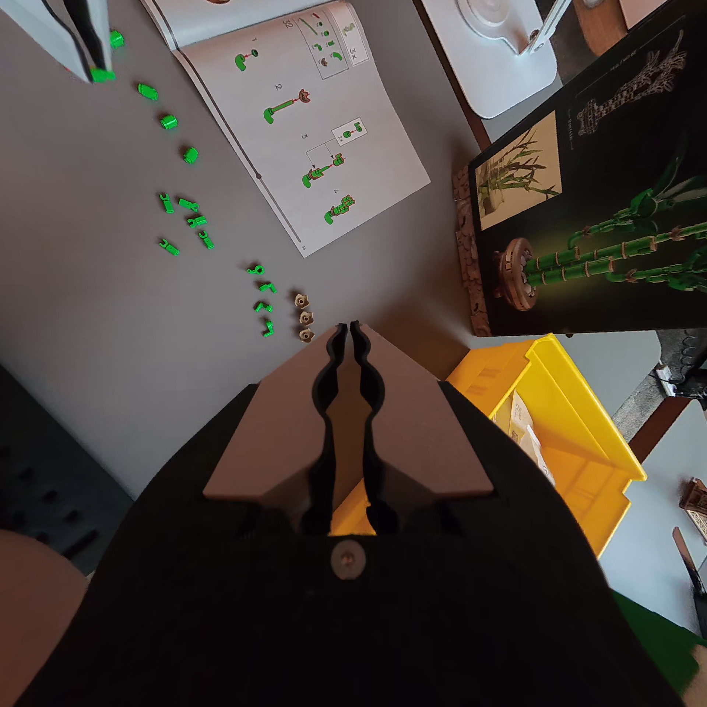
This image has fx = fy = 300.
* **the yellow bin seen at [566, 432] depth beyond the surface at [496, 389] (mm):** 87
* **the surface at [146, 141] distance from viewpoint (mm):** 243
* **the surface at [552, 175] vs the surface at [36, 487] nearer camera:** surface at [36, 487]
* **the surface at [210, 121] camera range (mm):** 258
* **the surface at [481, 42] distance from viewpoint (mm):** 347
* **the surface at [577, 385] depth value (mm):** 285
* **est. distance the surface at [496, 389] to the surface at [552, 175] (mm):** 183
